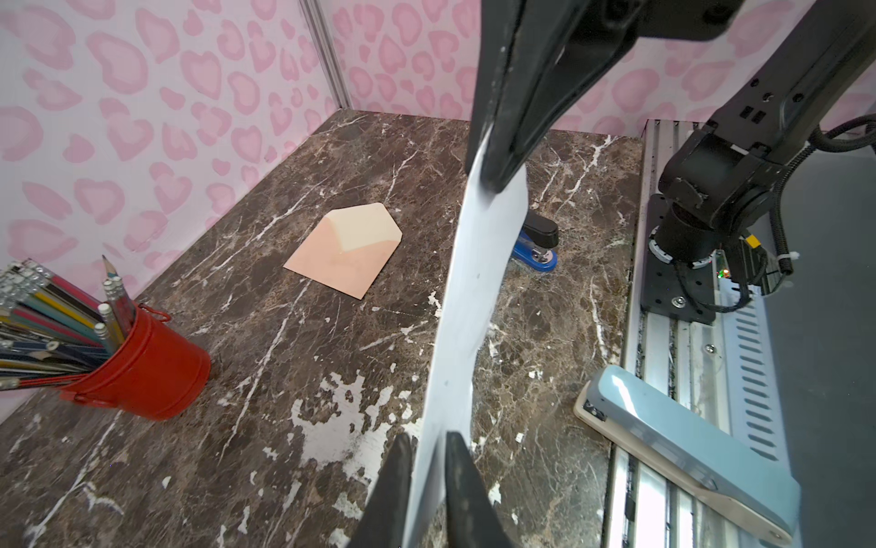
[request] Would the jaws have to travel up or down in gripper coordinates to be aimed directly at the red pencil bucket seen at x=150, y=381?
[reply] Down
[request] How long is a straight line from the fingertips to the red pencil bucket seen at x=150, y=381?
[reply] 39.4 cm
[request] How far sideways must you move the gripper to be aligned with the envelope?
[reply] Left 12.1 cm
